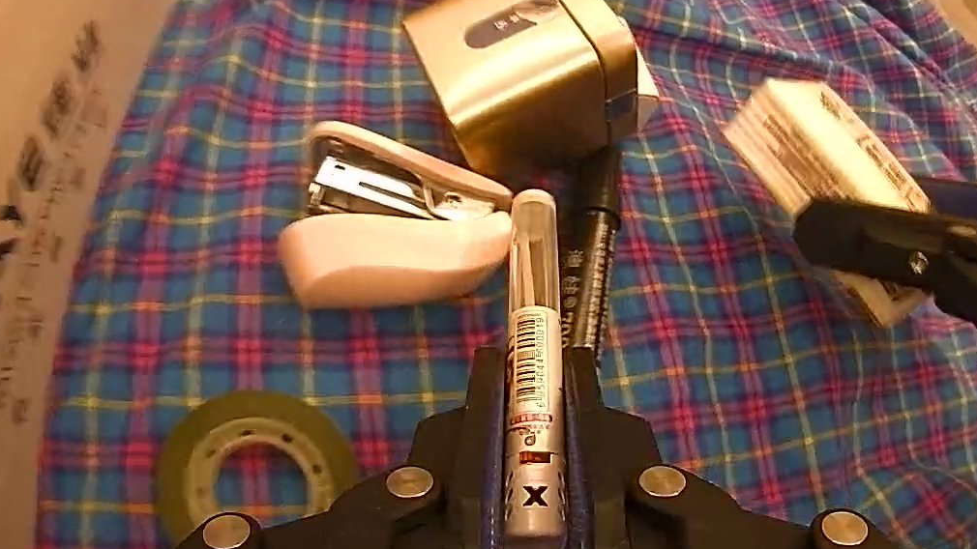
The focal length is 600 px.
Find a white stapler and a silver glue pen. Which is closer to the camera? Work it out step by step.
White stapler: at (392, 227), depth ≈ 14.3 cm
Silver glue pen: at (532, 427), depth ≈ 10.3 cm
Compare the depths: 10.3 < 14.3
Closer: silver glue pen
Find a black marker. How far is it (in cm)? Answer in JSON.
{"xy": [596, 192], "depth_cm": 17.5}
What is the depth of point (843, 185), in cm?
14.3
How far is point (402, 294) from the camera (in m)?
0.14
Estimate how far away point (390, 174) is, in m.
0.15
